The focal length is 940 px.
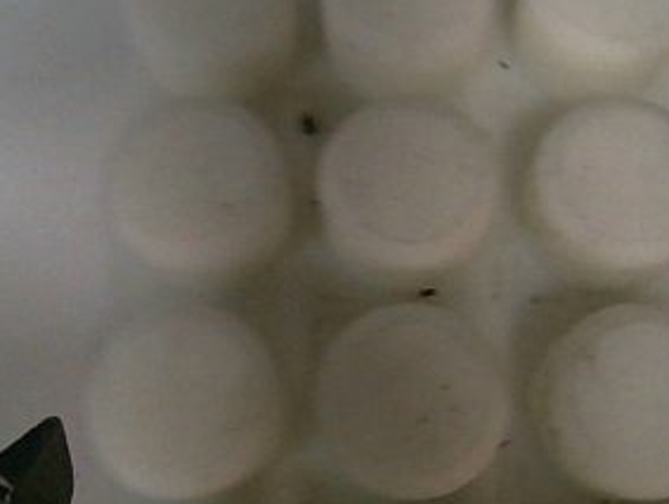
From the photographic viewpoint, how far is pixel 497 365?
0.149 meters

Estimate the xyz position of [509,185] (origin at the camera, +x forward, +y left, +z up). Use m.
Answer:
(0.160, -0.030, 0.011)

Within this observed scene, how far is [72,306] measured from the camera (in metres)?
0.157

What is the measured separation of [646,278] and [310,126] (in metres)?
0.061

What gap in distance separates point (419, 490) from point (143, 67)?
8.9 centimetres

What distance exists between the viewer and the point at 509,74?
168mm

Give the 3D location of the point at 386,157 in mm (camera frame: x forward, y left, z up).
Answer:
(145, -8, 15)

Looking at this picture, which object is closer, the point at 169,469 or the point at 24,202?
the point at 169,469

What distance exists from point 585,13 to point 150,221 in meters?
0.079

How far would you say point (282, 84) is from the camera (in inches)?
6.42

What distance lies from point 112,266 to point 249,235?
0.029m

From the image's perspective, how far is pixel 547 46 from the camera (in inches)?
6.29

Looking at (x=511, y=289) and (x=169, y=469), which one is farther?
(x=511, y=289)

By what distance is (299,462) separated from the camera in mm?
147

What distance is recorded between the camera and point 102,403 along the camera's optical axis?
135mm

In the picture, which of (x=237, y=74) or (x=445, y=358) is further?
(x=237, y=74)

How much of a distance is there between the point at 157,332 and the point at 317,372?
2.4 cm

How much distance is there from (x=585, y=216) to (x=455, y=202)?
0.020 meters

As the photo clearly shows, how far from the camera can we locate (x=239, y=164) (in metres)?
0.146

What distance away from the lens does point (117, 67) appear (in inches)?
6.70

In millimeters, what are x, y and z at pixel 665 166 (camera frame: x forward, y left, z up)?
(146, -52, 13)
